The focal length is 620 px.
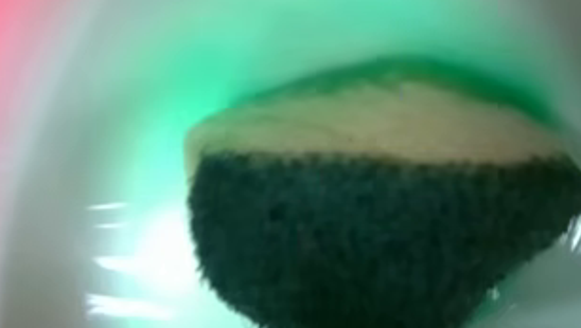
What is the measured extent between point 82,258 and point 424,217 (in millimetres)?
52

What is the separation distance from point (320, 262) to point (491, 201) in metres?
0.020

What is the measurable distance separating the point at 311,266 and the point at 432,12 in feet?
0.115

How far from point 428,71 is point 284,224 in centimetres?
2.9

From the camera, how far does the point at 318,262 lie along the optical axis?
0.221 ft

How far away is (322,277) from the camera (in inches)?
2.67

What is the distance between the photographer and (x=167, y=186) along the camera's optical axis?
0.292ft

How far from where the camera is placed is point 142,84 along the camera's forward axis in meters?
0.081

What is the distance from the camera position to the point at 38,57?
0.080 metres

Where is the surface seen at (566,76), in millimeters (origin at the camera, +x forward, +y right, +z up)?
(80, 38, 12)

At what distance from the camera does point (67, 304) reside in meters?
0.097

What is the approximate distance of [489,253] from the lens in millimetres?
67

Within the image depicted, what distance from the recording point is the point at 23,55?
0.263 feet

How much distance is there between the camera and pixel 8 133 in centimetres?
8.5

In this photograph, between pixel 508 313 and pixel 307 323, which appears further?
pixel 508 313

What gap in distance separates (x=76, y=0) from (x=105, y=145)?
19 mm

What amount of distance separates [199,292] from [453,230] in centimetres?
4.5

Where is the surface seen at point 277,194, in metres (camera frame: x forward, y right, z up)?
(0.067, -0.001, -0.003)

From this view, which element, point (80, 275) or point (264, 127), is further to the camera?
point (80, 275)

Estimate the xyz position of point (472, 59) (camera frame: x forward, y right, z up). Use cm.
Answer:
(7.9, 2.4, 1.4)
